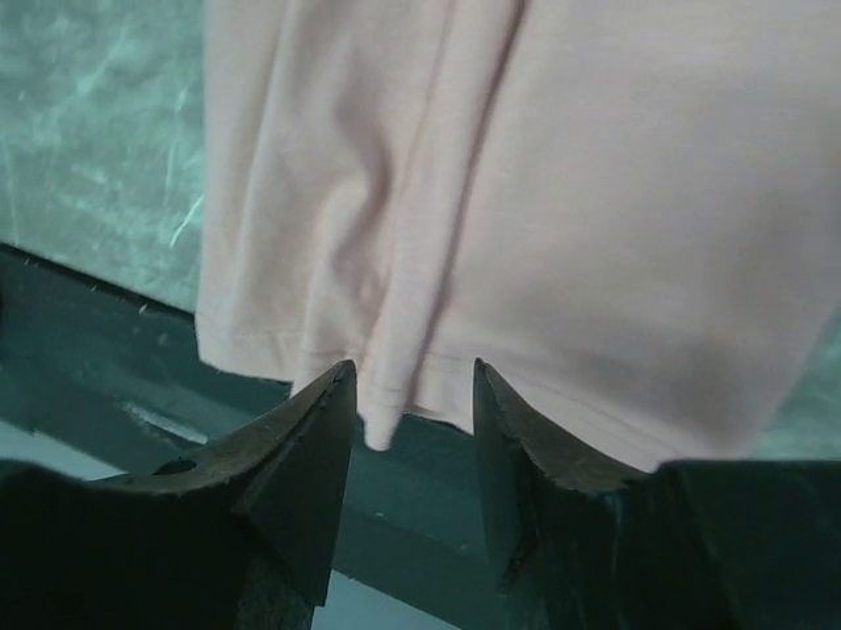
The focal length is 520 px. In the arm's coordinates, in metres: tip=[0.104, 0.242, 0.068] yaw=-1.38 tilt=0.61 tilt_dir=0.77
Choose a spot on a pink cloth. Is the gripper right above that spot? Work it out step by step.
Pink cloth: pixel (576, 193)
Where the gripper would land: (473, 308)
Gap right in the image ≈ 0.034 m
Gap up in the image ≈ 0.045 m
Image right, in the arm's axes = (cos(yaw), sin(yaw)) = (cos(-1.38), sin(-1.38)) = (0.190, -0.982)
Image up, in the arm's axes = (-sin(yaw), cos(yaw)) = (0.982, 0.190)
Move = gap right × image right + gap up × image up = 0.034 × (0.190, -0.982) + 0.045 × (0.982, 0.190) = (0.051, -0.025) m
Target = tip + move = (0.104, 0.242) + (0.051, -0.025) = (0.155, 0.217) m
Length of the move = √(0.051² + (-0.025)²) = 0.057 m
Lined up (within 0.02 m)? 0.057 ≥ 0.02, so no
